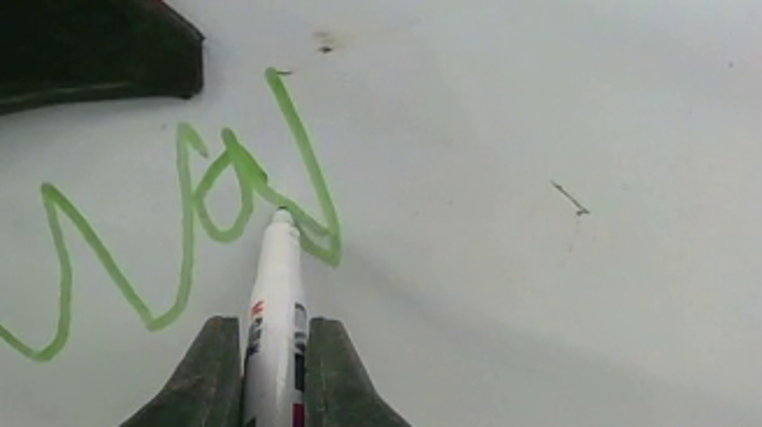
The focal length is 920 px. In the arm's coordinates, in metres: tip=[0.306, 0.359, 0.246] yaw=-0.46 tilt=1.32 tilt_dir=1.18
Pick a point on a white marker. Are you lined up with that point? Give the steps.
White marker: at (279, 321)
Going straight down, the gripper lands at: (282, 343)
Offset right in the image: about 0.001 m
Offset up in the image: about 0.003 m
Image right, in the arm's axes = (cos(yaw), sin(yaw)) = (cos(-0.46), sin(-0.46)) = (0.896, -0.444)
Image up, in the arm's axes = (-sin(yaw), cos(yaw)) = (0.444, 0.896)
Move = offset right * image right + offset up * image up = 0.001 * (0.896, -0.444) + 0.003 * (0.444, 0.896) = (0.002, 0.002) m
New position = tip + move = (0.306, 0.359) + (0.002, 0.002) = (0.308, 0.361) m
Length of the move = sqrt(0.002^2 + 0.002^2) = 0.003 m
Lined up (within 0.02 m)? 0.003 < 0.02, so yes
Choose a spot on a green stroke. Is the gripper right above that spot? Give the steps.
Green stroke: at (321, 230)
Going straight down, the gripper lands at: (282, 343)
Offset right in the image: about 0.000 m
Offset up in the image: about 0.034 m
Image right, in the arm's axes = (cos(yaw), sin(yaw)) = (cos(-0.46), sin(-0.46)) = (0.896, -0.444)
Image up, in the arm's axes = (-sin(yaw), cos(yaw)) = (0.444, 0.896)
Move = offset right * image right + offset up * image up = 0.000 * (0.896, -0.444) + 0.034 * (0.444, 0.896) = (0.015, 0.030) m
New position = tip + move = (0.306, 0.359) + (0.015, 0.030) = (0.321, 0.389) m
Length of the move = sqrt(0.015^2 + 0.030^2) = 0.034 m
Lined up (within 0.02 m)? 0.034 >= 0.02, so no
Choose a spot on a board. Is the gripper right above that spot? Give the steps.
Board: at (651, 114)
Going straight down, the gripper lands at: (282, 343)
Offset right in the image: about 0.067 m
Offset up in the image: about 0.050 m
Image right, in the arm's axes = (cos(yaw), sin(yaw)) = (cos(-0.46), sin(-0.46)) = (0.896, -0.444)
Image up, in the arm's axes = (-sin(yaw), cos(yaw)) = (0.444, 0.896)
Move = offset right * image right + offset up * image up = 0.067 * (0.896, -0.444) + 0.050 * (0.444, 0.896) = (0.082, 0.015) m
New position = tip + move = (0.306, 0.359) + (0.082, 0.015) = (0.388, 0.374) m
Length of the move = sqrt(0.082^2 + 0.015^2) = 0.083 m
Lined up (within 0.02 m)? 0.083 >= 0.02, so no
